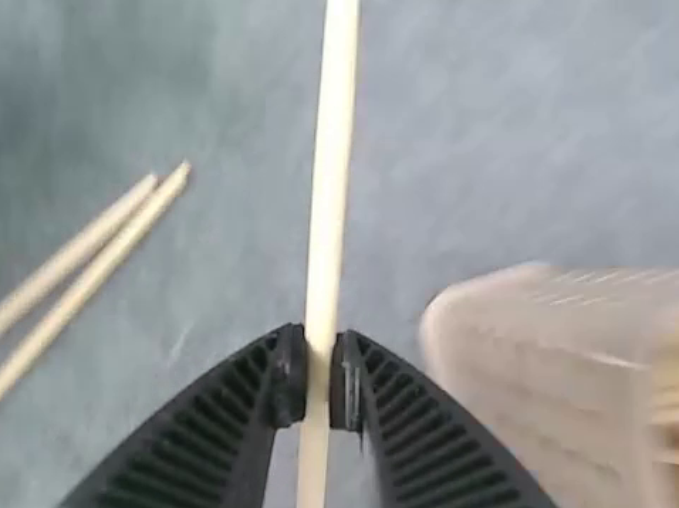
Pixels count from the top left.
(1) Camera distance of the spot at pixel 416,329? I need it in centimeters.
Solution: 29.6
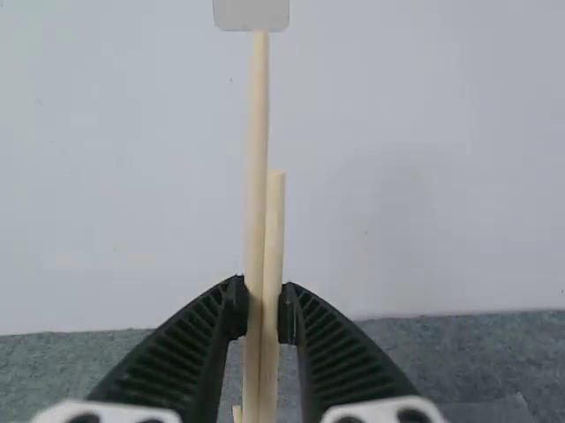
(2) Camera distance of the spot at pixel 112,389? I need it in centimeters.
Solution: 7.8
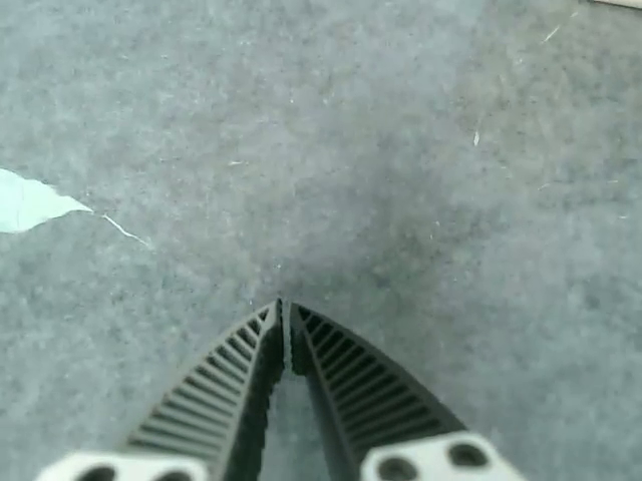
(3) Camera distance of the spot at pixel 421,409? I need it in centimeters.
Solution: 8.7
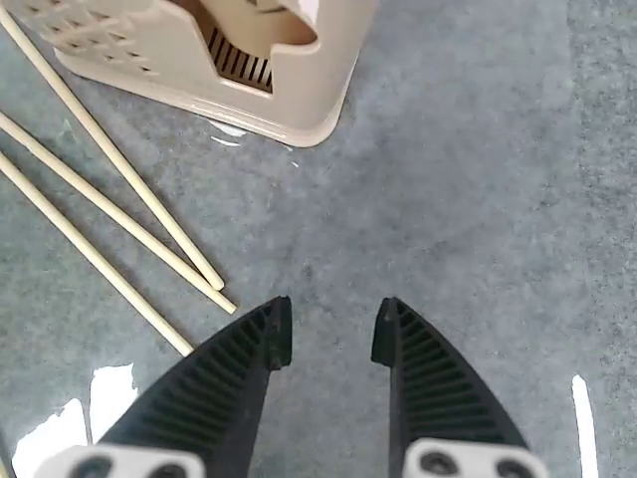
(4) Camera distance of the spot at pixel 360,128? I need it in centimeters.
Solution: 23.5
